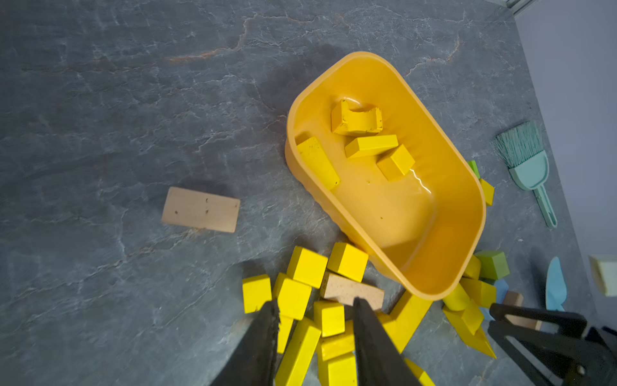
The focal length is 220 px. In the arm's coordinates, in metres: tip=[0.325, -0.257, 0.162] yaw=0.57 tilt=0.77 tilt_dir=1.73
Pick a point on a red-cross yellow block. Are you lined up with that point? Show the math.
Red-cross yellow block: pixel (255, 286)
Where the gripper would land if lowered vertically: (264, 274)
Error right in the picture ≈ -0.009 m
Error up in the picture ≈ -0.008 m
Picture right, in the arm's axes = (cos(yaw), sin(yaw)) = (cos(0.57), sin(0.57)) = (0.842, 0.540)
Picture up, in the arm's axes = (-sin(yaw), cos(yaw)) = (-0.540, 0.842)
Move = error right × picture right + error up × picture up = -0.009 × (0.842, 0.540) + (-0.008) × (-0.540, 0.842) = (-0.003, -0.012) m
New position = tip + move = (0.325, -0.257) + (-0.003, -0.012) = (0.322, -0.269) m
Distance to move = √((-0.003)² + (-0.012)²) = 0.012 m
Lined up (within 0.02 m)? 0.012 < 0.02, so yes
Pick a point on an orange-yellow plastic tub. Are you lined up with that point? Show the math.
Orange-yellow plastic tub: pixel (414, 220)
Where the gripper would land if lowered vertically: (264, 274)
Error right in the picture ≈ 0.205 m
Error up in the picture ≈ 0.054 m
Picture right, in the arm's axes = (cos(yaw), sin(yaw)) = (cos(0.57), sin(0.57)) = (0.842, 0.540)
Picture up, in the arm's axes = (-sin(yaw), cos(yaw)) = (-0.540, 0.842)
Move = error right × picture right + error up × picture up = 0.205 × (0.842, 0.540) + 0.054 × (-0.540, 0.842) = (0.143, 0.156) m
New position = tip + move = (0.325, -0.257) + (0.143, 0.156) = (0.468, -0.101) m
Distance to move = √(0.143² + 0.156²) = 0.212 m
Lined up (within 0.02 m)? 0.212 ≥ 0.02, so no
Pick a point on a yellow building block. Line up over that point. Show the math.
Yellow building block: pixel (348, 259)
Where the gripper would land if lowered vertically: (264, 274)
Error right in the picture ≈ 0.084 m
Error up in the picture ≈ 0.011 m
Picture right, in the arm's axes = (cos(yaw), sin(yaw)) = (cos(0.57), sin(0.57)) = (0.842, 0.540)
Picture up, in the arm's axes = (-sin(yaw), cos(yaw)) = (-0.540, 0.842)
Move = error right × picture right + error up × picture up = 0.084 × (0.842, 0.540) + 0.011 × (-0.540, 0.842) = (0.065, 0.055) m
New position = tip + move = (0.325, -0.257) + (0.065, 0.055) = (0.390, -0.202) m
Distance to move = √(0.065² + 0.055²) = 0.085 m
Lined up to begin with (within 0.02 m)? 0.085 ≥ 0.02, so no
